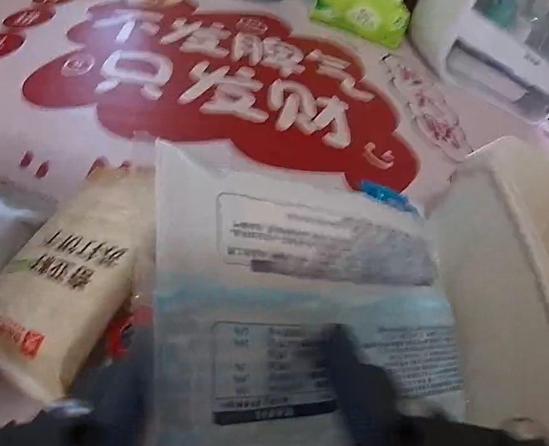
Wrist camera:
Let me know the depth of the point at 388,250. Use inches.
6.2 inches
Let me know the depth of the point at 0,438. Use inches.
2.2 inches
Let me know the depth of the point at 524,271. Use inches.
5.5 inches
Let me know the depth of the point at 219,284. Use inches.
4.4 inches
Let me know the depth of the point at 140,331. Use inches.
4.0 inches
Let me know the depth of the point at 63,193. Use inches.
7.3 inches
